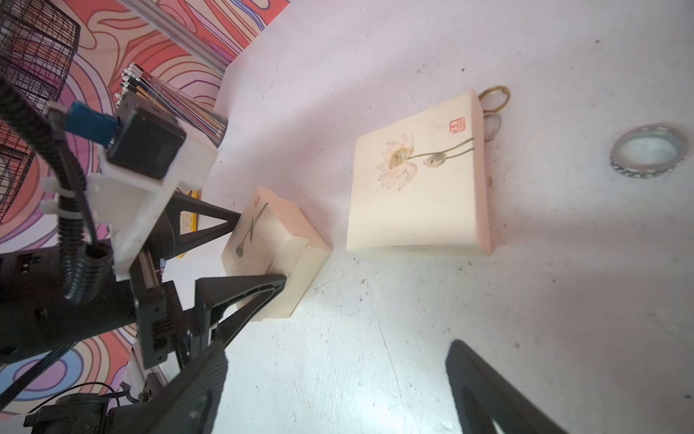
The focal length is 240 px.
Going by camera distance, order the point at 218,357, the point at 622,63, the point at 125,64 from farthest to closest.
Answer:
the point at 125,64 → the point at 622,63 → the point at 218,357

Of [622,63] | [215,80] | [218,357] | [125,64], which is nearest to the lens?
[218,357]

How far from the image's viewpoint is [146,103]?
13.3cm

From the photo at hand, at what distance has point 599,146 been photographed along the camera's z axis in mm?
133

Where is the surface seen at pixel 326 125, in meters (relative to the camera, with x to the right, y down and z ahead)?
(-0.011, -0.107, 0.307)

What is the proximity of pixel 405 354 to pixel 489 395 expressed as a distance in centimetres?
10.6

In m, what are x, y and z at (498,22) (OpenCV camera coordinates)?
(0.130, -0.144, 0.194)

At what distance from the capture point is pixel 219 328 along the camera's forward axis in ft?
0.615

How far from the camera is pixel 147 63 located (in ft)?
2.037

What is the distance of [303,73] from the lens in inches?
15.42

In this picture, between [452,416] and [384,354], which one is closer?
[452,416]

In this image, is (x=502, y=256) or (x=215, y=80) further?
(x=215, y=80)

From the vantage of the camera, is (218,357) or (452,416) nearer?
(218,357)

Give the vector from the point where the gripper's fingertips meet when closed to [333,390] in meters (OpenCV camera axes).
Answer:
(-0.002, 0.081, 0.102)

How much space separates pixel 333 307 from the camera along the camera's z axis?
22.1 centimetres

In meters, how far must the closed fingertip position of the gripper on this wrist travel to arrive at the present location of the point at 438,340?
0.094

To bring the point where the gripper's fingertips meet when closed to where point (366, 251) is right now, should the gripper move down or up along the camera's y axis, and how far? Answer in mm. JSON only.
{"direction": "up", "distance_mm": 27}

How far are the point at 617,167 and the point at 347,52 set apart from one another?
0.298 meters

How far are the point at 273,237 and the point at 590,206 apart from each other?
214mm

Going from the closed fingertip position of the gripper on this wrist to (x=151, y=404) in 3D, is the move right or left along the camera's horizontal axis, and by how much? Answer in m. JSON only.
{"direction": "left", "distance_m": 0.051}

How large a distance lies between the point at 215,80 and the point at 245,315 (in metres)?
0.755

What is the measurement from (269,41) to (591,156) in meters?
0.598

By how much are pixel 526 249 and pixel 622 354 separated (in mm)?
54

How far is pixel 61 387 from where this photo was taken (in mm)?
498

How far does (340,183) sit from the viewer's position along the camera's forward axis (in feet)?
0.856

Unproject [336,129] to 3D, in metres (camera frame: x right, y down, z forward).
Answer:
(0.001, -0.097, 0.293)

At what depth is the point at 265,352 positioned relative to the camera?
26.3 centimetres
